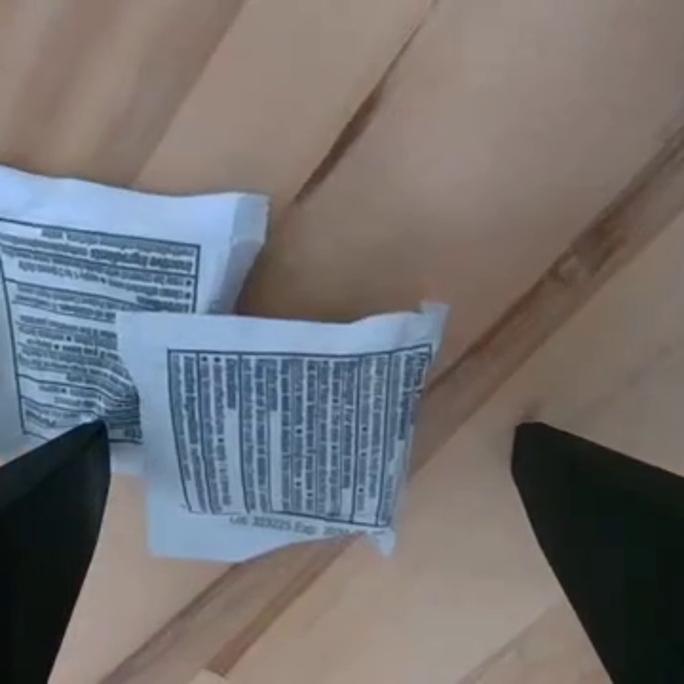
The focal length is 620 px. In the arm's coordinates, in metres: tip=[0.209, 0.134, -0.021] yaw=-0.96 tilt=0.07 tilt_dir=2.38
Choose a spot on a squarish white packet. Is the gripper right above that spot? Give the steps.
Squarish white packet: at (284, 434)
Going straight down, the gripper lands at: (322, 455)
Gap right in the image ≈ -0.007 m
Gap up in the image ≈ 0.010 m
Image right, in the arm's axes = (cos(yaw), sin(yaw)) = (cos(-0.96), sin(-0.96)) = (0.574, -0.819)
Image up, in the arm's axes = (-sin(yaw), cos(yaw)) = (0.819, 0.574)
Move = gap right · image right + gap up · image up = -0.007 · (0.574, -0.819) + 0.010 · (0.819, 0.574) = (0.004, 0.011) m
Target = tip + move = (0.209, 0.134) + (0.004, 0.011) = (0.213, 0.145) m
Length of the move = √(0.004² + 0.011²) = 0.012 m
Lined up (within 0.02 m)? 0.012 < 0.02, so yes
